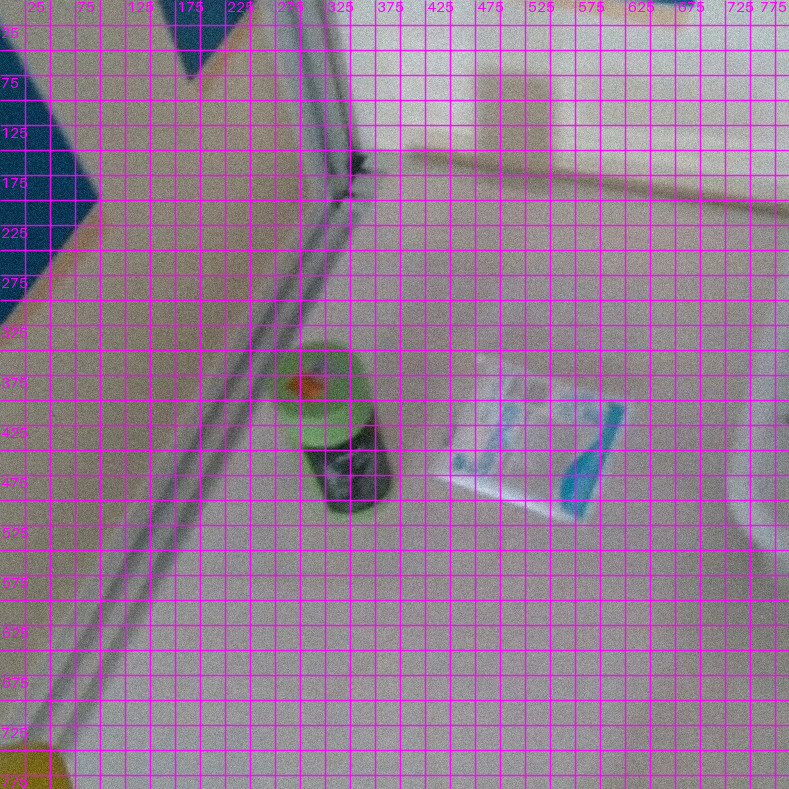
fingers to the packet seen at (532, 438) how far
Approximately 0.404 m.
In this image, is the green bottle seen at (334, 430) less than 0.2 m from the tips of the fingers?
No.
